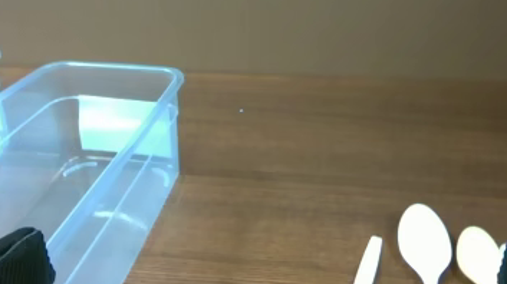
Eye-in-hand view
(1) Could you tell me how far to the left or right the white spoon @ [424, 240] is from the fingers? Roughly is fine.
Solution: Just about 11 centimeters right.
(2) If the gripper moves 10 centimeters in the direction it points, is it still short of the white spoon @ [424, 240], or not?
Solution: yes
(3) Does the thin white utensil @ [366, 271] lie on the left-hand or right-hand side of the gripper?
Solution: My answer: right.
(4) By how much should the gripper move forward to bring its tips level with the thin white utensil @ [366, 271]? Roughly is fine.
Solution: 17 centimeters or so.
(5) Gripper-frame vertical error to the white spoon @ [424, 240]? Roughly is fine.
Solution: It's 18 centimeters down in the gripper's frame.
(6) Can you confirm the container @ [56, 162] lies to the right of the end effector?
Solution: no
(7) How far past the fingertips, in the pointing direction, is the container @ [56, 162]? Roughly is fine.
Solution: 29 centimeters more.
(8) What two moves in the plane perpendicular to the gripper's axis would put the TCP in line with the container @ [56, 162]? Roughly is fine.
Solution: You'd move 21 centimeters left and 18 centimeters down.
